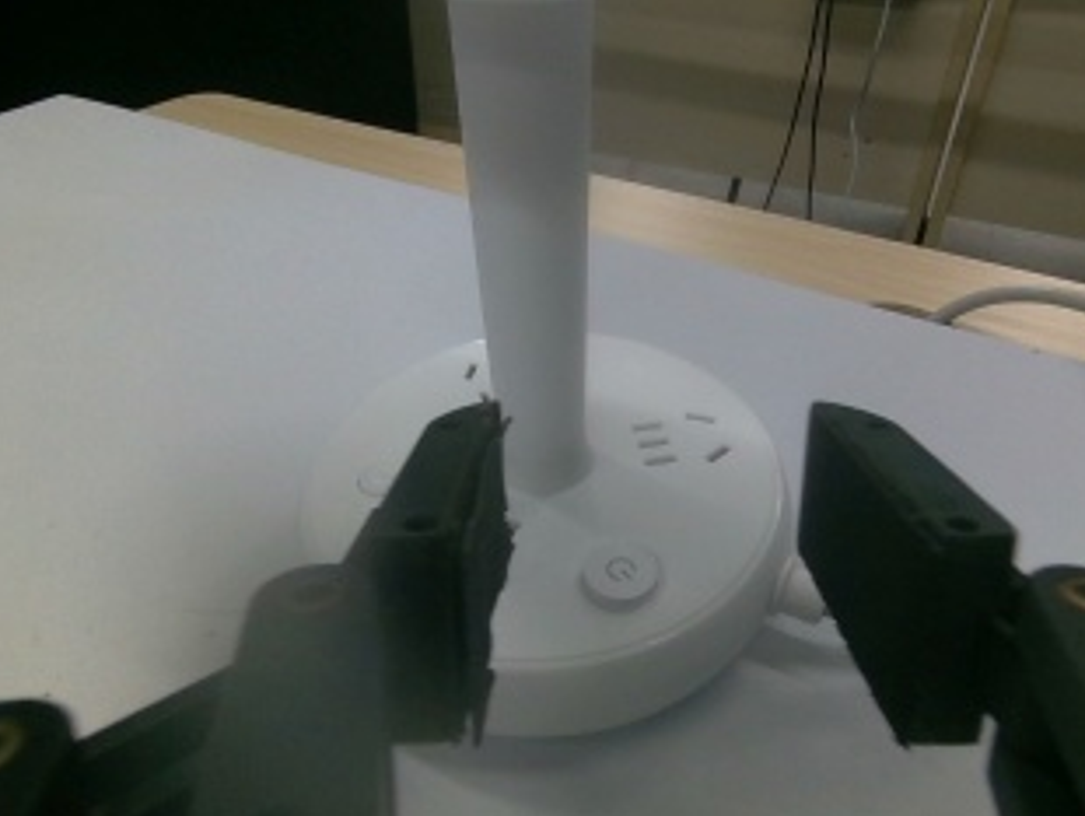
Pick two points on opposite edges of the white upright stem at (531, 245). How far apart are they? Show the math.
Physical span ~ 2.1 cm
Edge pixels: (474, 245), (586, 245)
Span in pixels = 586 - 474 = 112 px
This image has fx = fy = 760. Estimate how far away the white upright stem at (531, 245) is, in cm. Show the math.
Distance from the camera = focal length * physical span / span in pixels = 760 * 2.1 / 112 = 14.2 cm
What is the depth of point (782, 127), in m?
1.342
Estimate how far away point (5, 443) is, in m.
0.233
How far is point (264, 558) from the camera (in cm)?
19.8
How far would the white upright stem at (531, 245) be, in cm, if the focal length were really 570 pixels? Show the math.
Distance from the camera = focal length * physical span / span in pixels = 570 * 2.1 / 112 = 10.7 cm
